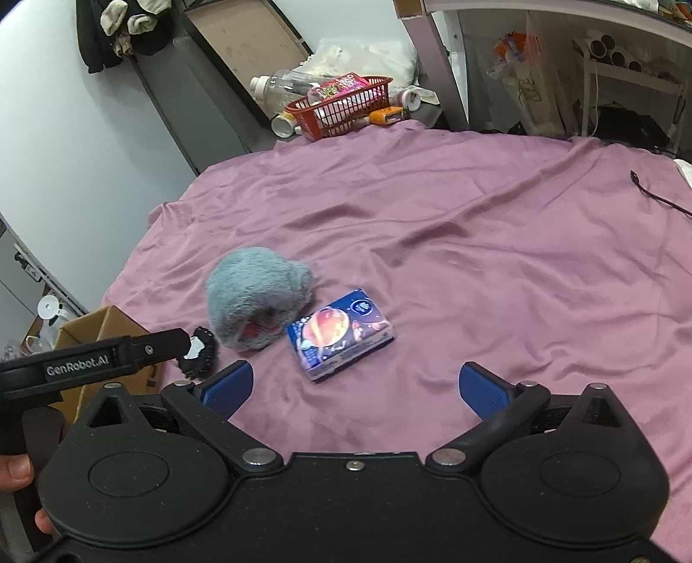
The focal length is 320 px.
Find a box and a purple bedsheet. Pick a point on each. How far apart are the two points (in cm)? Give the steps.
Box: pixel (330, 339), depth ~ 23.6 cm
Purple bedsheet: pixel (522, 257), depth ~ 25.5 cm
Gap in the image plane ~ 17.6 cm
Depth gap = 25.5 - 23.6 = 1.9 cm
Distance = sqrt(gap in the image plane**2 + depth gap**2) = sqrt(17.6**2 + 1.9**2) = 17.7 cm
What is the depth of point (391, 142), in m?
0.43
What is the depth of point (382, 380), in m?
0.23
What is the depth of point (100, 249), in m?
1.12
